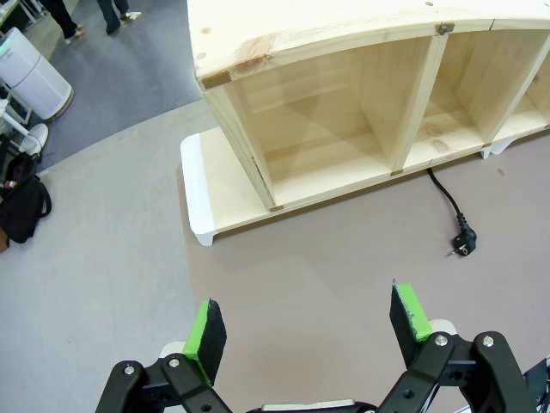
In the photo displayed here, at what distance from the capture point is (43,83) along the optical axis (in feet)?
4.440

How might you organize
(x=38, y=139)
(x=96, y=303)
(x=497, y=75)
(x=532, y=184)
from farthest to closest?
(x=38, y=139) > (x=96, y=303) > (x=532, y=184) > (x=497, y=75)

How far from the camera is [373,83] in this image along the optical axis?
1.333ft

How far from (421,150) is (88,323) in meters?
1.233

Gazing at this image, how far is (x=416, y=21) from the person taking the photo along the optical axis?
0.639 ft

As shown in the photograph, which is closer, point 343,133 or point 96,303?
point 343,133

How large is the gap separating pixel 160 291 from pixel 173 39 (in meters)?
1.480

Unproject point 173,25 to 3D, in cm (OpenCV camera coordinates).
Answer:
(-66.0, -120.6, 170.1)

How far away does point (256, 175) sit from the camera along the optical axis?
35.2cm

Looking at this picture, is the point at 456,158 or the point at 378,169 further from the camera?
the point at 456,158

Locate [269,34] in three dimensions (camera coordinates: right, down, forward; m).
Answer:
(-0.004, -0.131, 0.207)

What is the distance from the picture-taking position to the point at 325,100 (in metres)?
0.508

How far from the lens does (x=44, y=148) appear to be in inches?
59.59

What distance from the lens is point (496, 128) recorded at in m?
0.392

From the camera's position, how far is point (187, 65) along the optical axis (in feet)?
4.916

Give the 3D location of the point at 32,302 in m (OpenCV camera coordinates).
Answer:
(-1.123, 0.422, 1.084)

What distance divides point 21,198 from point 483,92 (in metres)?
1.967

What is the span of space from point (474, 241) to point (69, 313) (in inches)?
53.85

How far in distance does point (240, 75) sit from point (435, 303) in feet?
1.399

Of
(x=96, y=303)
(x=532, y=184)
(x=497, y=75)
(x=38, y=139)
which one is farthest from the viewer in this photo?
(x=38, y=139)

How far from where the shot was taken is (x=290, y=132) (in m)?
0.495

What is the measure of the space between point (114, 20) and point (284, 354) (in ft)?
8.012

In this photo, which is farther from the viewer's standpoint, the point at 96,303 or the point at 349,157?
the point at 96,303
